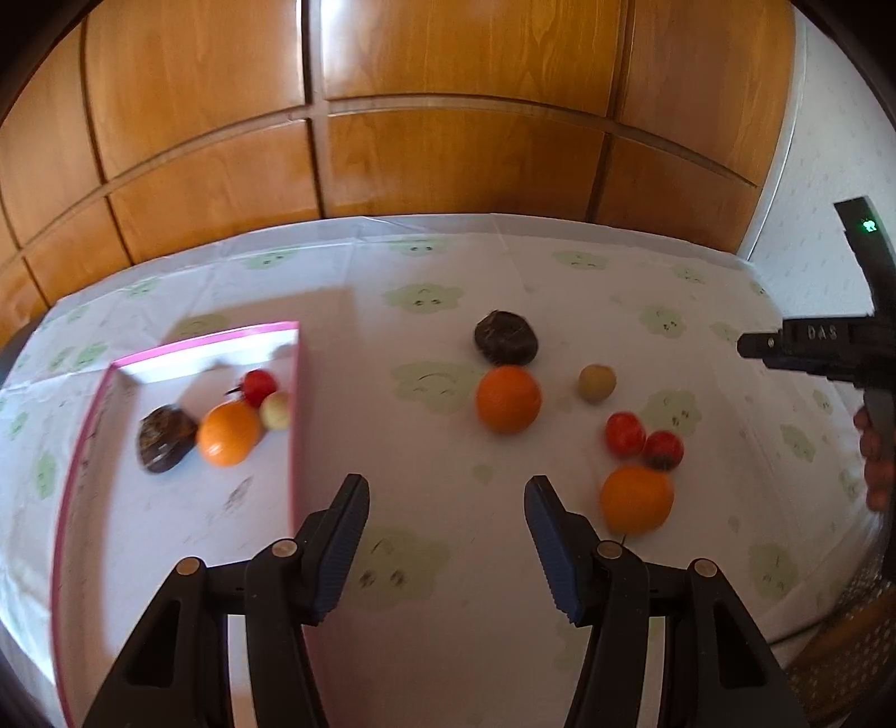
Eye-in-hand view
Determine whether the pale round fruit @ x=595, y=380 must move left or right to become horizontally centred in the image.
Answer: Left
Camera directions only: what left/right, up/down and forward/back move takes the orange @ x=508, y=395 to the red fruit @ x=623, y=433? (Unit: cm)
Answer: 7.4 cm to the right; 2.4 cm down; 0.0 cm forward
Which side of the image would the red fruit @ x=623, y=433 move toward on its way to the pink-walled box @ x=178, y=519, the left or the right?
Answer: Left
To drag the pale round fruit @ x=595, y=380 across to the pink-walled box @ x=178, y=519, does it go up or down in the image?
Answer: Down
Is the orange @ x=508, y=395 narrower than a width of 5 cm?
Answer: Yep
